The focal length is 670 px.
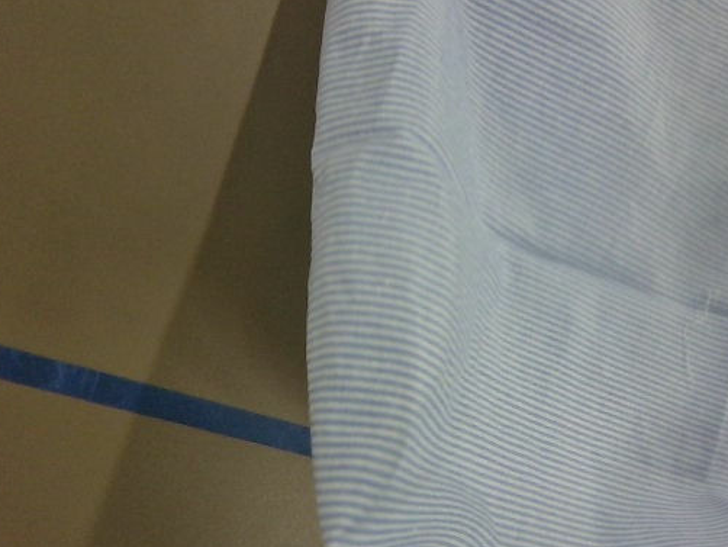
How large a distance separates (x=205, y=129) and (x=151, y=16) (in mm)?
38

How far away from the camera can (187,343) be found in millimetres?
220

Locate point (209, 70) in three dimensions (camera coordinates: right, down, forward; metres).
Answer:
(-0.050, -0.066, 0.221)

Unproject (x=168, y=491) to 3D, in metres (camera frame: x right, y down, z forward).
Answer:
(-0.063, 0.070, 0.218)

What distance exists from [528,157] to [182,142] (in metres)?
0.119

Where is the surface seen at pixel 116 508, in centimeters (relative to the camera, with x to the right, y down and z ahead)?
(-7.8, 7.4, 21.4)

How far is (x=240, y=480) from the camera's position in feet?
0.736

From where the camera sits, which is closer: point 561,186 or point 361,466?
point 361,466

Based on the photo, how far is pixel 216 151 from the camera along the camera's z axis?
0.223m

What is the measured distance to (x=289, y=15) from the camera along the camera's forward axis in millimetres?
228

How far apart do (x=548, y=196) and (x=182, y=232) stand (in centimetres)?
12.8

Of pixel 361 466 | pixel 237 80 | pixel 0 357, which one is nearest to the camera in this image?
pixel 361 466

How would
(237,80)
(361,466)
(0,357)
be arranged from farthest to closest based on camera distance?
(237,80) → (0,357) → (361,466)

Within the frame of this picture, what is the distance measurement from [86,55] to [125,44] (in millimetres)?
12

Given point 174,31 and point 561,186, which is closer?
point 174,31

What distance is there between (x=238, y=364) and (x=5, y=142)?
0.098 m

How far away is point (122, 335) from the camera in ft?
0.702

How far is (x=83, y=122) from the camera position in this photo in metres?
0.210

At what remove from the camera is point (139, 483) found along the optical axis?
0.215 meters

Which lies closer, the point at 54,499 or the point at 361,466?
the point at 361,466

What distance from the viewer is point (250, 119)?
8.89 inches

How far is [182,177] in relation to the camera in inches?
8.67
